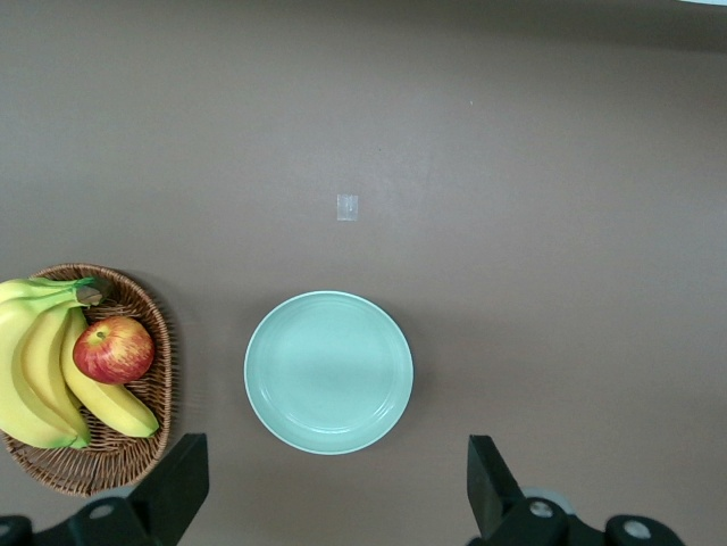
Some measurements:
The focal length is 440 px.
- If air were blown at the red-yellow apple from the outside inward toward the photo's middle, which way would the red-yellow apple be pushed, right or left?
(a) left
(b) right
- (b)
- In a horizontally flipped, selfie-style version of this photo, is the red-yellow apple on the left or right?
(a) left
(b) right
- (b)
